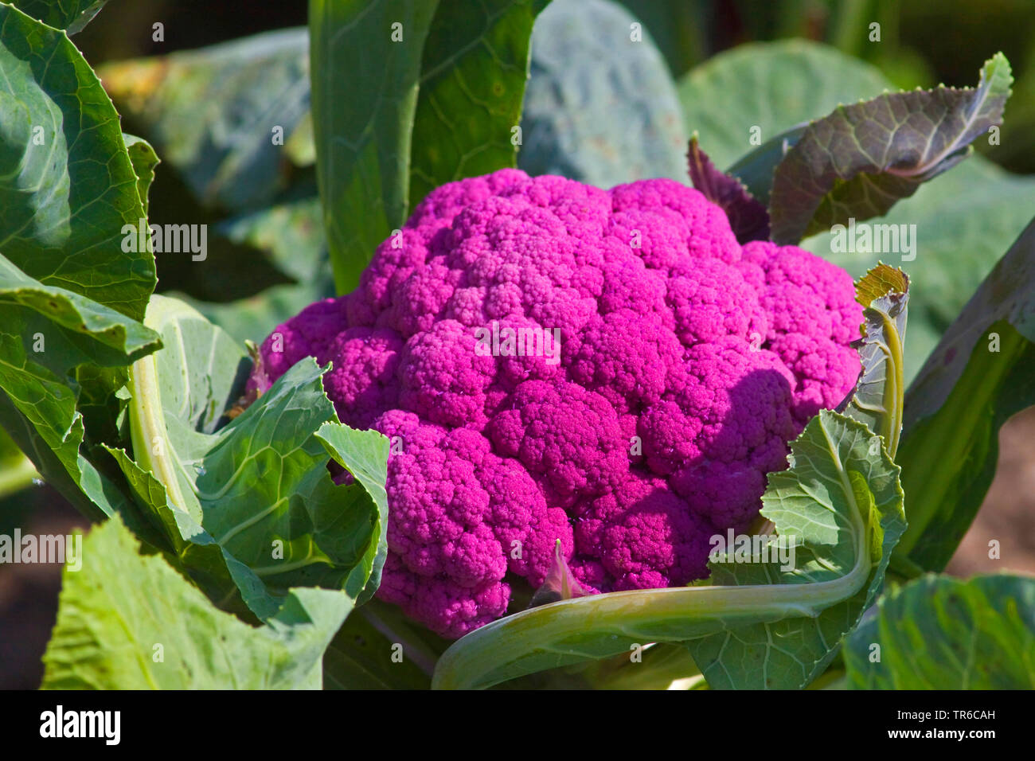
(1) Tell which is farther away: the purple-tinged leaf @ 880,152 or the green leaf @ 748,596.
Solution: the purple-tinged leaf
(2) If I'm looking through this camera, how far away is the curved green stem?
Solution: 391 mm
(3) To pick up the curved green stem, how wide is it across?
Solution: 15 mm
